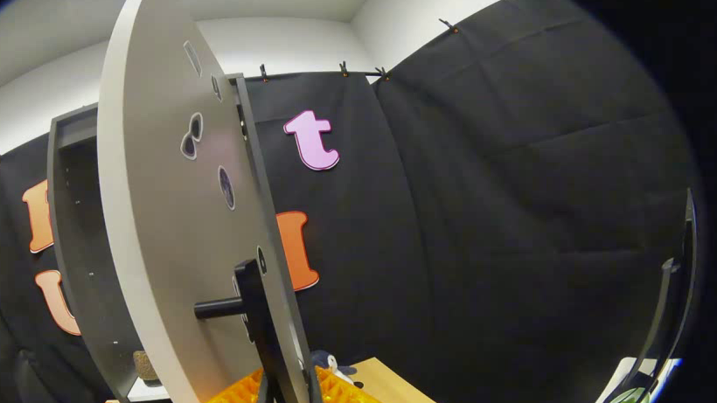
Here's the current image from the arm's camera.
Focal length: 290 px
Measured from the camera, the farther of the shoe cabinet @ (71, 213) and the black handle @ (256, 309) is the shoe cabinet.
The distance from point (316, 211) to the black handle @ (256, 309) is 90.8 centimetres.
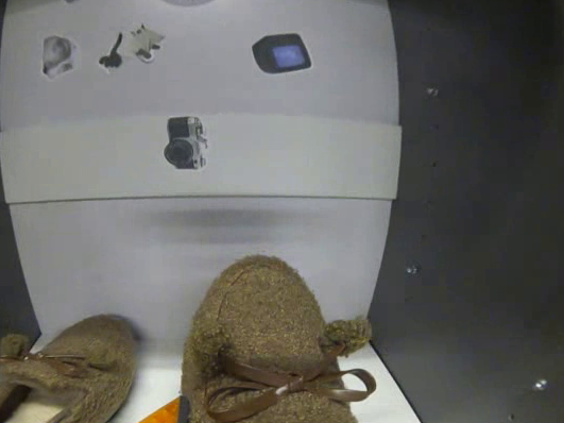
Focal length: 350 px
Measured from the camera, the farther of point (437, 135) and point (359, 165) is point (359, 165).
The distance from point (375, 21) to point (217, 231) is 25.9 centimetres.
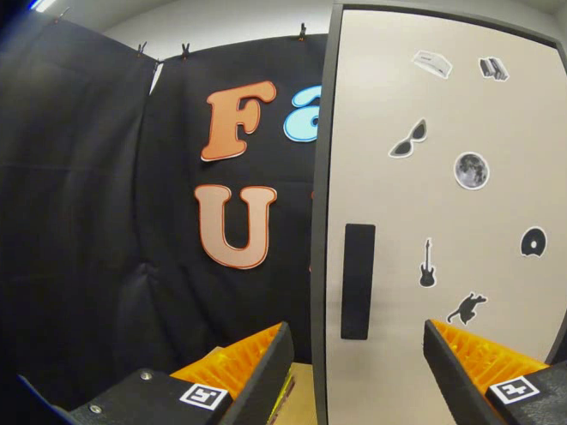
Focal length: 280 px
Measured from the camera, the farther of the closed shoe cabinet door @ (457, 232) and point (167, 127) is point (167, 127).
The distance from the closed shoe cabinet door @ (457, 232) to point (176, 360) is 121.2 centimetres.
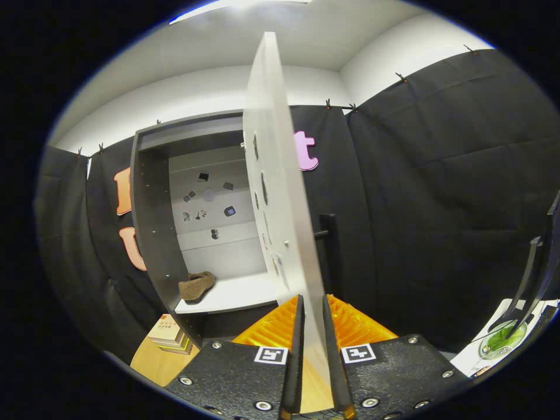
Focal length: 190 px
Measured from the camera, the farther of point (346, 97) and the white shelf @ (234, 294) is point (346, 97).
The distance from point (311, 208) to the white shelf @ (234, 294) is 68.5 centimetres.
